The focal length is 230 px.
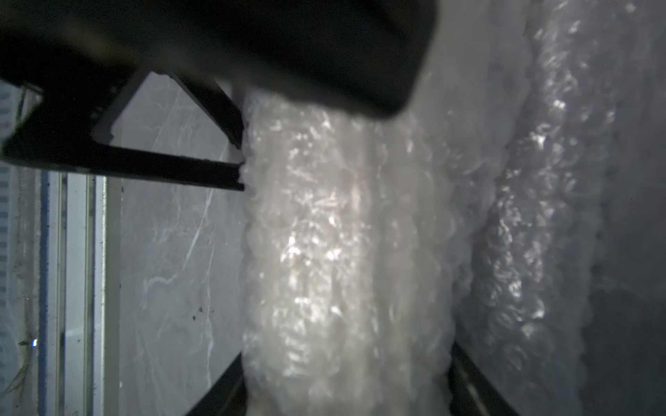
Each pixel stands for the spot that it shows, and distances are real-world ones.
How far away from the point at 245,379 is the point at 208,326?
0.268ft

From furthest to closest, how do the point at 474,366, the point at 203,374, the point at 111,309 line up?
the point at 111,309
the point at 203,374
the point at 474,366

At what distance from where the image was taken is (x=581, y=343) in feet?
0.280

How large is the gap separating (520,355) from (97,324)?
249 millimetres

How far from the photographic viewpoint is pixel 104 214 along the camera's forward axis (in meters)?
0.159

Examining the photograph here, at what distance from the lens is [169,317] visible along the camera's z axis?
142 millimetres

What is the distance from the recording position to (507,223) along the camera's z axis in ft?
0.295

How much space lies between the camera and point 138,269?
0.493ft

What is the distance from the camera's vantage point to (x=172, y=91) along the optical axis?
0.142 m

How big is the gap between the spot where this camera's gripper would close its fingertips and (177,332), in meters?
0.113

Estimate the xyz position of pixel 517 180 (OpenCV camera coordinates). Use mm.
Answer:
(65, -8, 87)

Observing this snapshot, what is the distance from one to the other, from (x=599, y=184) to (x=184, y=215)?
19.5cm

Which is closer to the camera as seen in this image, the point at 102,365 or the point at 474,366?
the point at 474,366

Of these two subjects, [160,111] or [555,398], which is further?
[160,111]

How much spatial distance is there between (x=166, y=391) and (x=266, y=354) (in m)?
0.139

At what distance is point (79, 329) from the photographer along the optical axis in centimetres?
16.4

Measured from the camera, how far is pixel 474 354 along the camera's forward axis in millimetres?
95

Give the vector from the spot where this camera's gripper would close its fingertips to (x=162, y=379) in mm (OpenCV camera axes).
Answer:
(-112, 51, 49)

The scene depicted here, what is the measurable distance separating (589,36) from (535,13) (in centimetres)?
2.0

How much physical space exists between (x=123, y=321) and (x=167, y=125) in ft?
0.408

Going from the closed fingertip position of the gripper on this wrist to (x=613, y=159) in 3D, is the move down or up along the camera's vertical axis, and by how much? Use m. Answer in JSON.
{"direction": "up", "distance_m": 0.065}

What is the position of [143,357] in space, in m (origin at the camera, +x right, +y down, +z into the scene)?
(-0.128, 0.092, 0.149)

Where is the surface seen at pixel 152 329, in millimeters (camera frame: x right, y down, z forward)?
(-121, 74, 147)

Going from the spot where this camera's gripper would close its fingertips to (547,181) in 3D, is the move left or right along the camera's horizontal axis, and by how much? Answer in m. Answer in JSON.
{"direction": "right", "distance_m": 0.075}

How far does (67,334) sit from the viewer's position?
167 mm

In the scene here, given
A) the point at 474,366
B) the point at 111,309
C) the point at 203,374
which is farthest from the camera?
the point at 111,309

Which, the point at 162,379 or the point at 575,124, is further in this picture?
the point at 162,379
